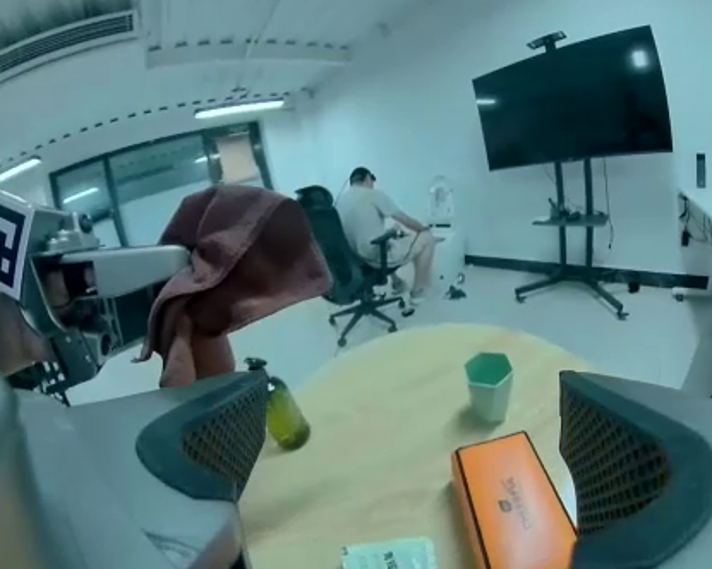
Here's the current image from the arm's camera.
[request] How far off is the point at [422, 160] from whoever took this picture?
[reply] Somewhere near 344 centimeters.
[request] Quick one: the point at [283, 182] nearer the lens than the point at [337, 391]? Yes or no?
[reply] no
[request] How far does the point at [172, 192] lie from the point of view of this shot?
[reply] About 516 centimeters from the camera.
